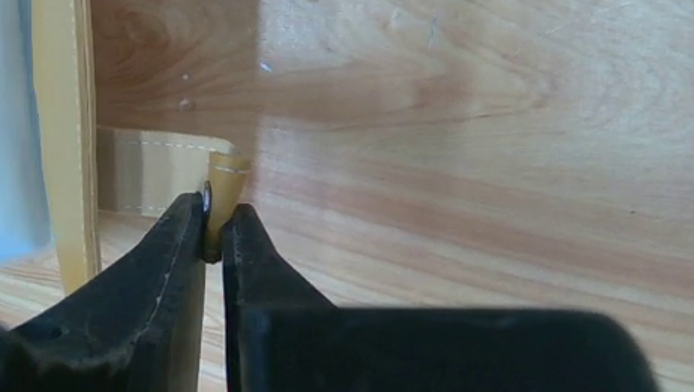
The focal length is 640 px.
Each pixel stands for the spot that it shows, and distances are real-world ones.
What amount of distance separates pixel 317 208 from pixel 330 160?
0.051 feet

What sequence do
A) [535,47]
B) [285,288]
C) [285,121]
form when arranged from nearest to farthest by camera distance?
[285,288], [535,47], [285,121]

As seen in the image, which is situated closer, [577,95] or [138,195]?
[577,95]

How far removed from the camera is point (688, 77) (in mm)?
155

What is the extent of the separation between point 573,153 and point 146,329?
0.12 m

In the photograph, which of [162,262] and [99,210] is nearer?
[162,262]

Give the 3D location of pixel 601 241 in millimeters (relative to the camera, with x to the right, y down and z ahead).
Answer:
(62, 11, 173)

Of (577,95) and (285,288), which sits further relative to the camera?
(577,95)

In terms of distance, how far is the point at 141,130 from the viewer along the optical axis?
18.9 cm

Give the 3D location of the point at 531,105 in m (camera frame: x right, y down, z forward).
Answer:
(0.044, -0.022, 0.164)

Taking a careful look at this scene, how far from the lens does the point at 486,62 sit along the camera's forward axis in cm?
16.2

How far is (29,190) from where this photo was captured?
18.1cm

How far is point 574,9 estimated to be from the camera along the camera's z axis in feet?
0.51

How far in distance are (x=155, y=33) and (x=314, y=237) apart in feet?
0.25

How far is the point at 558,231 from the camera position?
0.574 ft

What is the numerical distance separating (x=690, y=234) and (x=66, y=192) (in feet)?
0.53

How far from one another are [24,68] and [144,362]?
13.4 centimetres

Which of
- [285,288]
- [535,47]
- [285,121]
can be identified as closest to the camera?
[285,288]

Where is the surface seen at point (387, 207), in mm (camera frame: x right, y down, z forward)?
(10, 3, 182)

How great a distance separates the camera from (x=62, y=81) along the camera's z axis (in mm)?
167

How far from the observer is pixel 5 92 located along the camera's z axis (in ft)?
0.55

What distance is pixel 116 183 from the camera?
192 mm

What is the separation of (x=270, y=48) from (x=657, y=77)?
0.09m
